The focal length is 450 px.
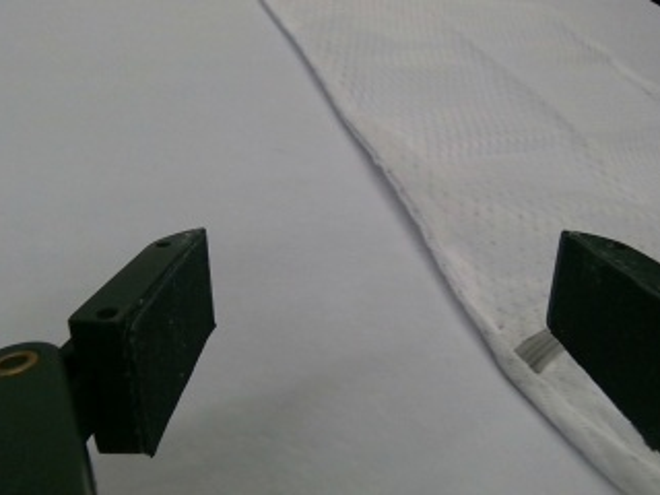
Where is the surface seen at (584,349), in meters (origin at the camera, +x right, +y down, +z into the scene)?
(0.052, 0.021, 0.090)

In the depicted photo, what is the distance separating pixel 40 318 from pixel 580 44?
0.453 meters

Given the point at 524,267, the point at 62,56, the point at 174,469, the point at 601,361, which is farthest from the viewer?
the point at 62,56

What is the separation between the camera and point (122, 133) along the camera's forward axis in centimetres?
21.5

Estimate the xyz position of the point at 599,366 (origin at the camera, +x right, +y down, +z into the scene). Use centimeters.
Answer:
(5.2, 2.3, 8.6)

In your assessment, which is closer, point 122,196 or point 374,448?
point 374,448

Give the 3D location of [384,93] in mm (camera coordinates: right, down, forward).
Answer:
(34, -95, 277)

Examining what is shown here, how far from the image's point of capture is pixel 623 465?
0.148m

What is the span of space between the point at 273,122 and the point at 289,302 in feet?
0.369

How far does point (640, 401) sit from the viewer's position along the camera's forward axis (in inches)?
2.97

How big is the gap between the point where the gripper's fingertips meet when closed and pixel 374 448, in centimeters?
6.3

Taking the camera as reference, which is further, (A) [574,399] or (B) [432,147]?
(B) [432,147]

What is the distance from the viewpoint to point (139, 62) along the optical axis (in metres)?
0.255

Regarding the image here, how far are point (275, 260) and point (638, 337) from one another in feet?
0.427

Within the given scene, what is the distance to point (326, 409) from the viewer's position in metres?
0.147

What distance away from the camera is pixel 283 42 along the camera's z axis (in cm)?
29.9

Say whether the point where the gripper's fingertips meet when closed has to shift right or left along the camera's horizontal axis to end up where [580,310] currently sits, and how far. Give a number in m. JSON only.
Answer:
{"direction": "right", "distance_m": 0.041}

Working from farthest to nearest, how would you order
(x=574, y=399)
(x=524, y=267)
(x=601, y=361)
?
(x=524, y=267) → (x=574, y=399) → (x=601, y=361)

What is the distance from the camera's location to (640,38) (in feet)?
1.433

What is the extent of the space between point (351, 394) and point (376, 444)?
0.69 inches

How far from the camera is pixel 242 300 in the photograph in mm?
168

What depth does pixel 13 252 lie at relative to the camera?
0.165 metres

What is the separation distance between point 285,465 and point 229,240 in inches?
3.50

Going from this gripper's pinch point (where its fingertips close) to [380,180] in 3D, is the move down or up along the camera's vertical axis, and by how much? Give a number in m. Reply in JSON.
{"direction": "up", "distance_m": 0.041}

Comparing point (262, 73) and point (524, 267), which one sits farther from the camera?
point (262, 73)

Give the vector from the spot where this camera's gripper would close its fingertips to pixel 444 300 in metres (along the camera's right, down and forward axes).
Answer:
(0.036, 0.014, 0.070)

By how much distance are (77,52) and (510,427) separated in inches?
11.22
